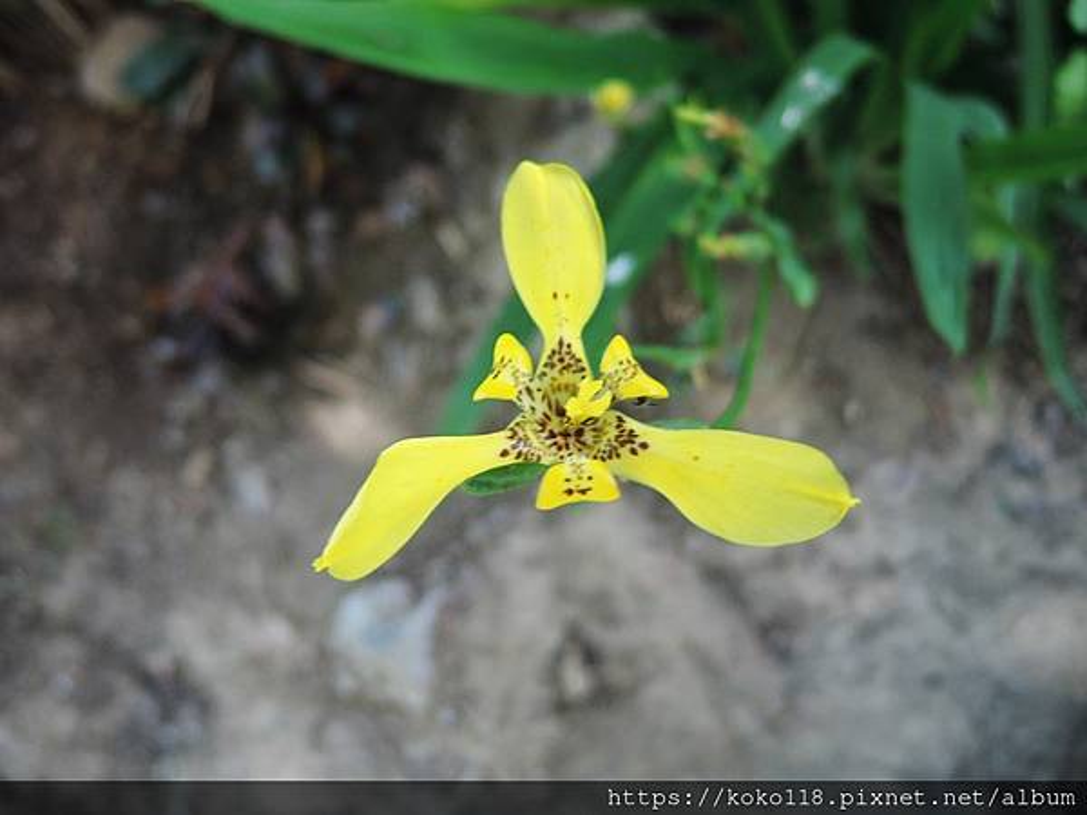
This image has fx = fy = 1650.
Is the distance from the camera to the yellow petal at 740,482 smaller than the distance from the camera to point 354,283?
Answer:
Yes
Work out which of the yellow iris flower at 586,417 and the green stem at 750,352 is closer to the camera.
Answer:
The yellow iris flower
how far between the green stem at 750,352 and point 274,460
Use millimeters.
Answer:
Around 164 millimeters
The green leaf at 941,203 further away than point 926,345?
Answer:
No
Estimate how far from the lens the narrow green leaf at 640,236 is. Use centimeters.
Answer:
Around 33.1 centimeters
